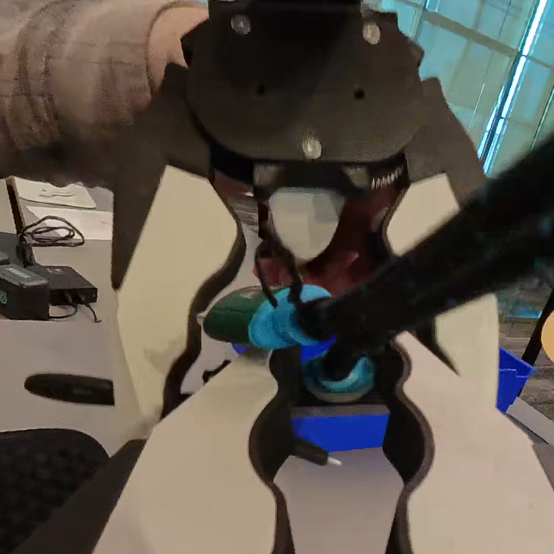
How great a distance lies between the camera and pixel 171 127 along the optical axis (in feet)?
0.595

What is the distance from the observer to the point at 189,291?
0.166 m

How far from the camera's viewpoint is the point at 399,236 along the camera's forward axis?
0.173 metres

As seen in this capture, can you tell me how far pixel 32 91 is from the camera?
0.309 meters

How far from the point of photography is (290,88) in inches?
7.12

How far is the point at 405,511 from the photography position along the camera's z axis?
73 millimetres

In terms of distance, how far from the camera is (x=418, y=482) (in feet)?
0.268
